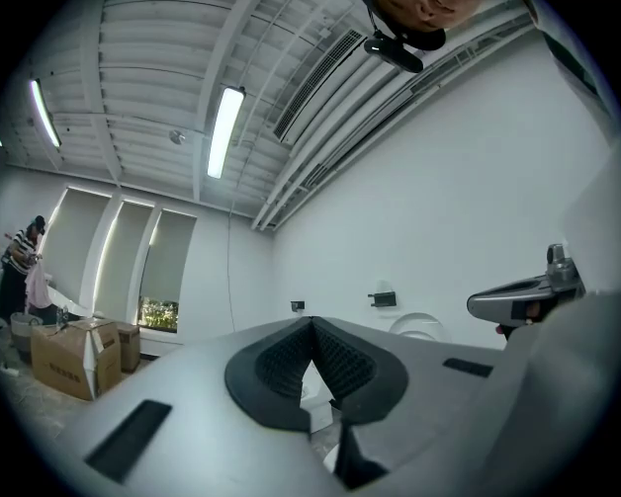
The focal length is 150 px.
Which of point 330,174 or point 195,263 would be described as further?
point 195,263

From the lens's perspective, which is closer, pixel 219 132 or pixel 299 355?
pixel 299 355

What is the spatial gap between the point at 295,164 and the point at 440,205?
57.85 inches

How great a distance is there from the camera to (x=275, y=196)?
2.04 metres

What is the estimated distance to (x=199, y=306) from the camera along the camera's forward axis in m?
1.92

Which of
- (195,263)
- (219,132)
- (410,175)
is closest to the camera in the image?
(410,175)

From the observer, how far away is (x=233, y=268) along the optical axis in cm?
245.3

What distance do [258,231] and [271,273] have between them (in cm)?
90.6

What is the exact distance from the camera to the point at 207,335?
6.019 feet

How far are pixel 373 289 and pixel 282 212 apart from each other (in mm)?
2441

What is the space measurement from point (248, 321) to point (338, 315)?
174.4cm

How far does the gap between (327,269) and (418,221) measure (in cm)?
95.8

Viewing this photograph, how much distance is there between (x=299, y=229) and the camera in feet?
7.41

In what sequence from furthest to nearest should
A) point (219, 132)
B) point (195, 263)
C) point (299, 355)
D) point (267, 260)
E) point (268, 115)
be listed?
point (267, 260)
point (195, 263)
point (268, 115)
point (219, 132)
point (299, 355)

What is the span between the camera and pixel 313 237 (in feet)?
6.16

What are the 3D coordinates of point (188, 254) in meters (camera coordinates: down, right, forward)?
(0.106, -2.025, 2.069)

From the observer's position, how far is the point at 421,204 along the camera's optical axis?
860mm

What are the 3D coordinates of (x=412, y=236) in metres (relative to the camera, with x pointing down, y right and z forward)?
(-0.078, 0.691, 0.889)

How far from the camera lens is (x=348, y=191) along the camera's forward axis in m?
1.51

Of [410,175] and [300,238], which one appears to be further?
[300,238]

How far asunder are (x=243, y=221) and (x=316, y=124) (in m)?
2.29

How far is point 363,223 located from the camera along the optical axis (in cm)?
127.0

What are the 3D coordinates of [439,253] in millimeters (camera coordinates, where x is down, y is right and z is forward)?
(32, 770, 727)
